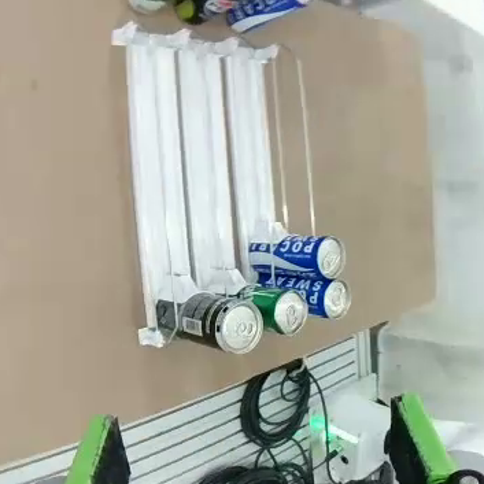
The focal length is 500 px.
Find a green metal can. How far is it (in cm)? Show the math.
Location: (284, 309)
Edge pixels: (274, 331), (277, 289)
Size in the image = √((277 − 274)² + (331 − 289)²) = 42 px
Real size ≈ 4.7 cm
Depth = focal length × real size ÷ size in the image = 500 × 4.7 ÷ 42 = 56.0 cm
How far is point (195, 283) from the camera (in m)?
0.622
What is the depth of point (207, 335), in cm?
50.0
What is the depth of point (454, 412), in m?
2.050
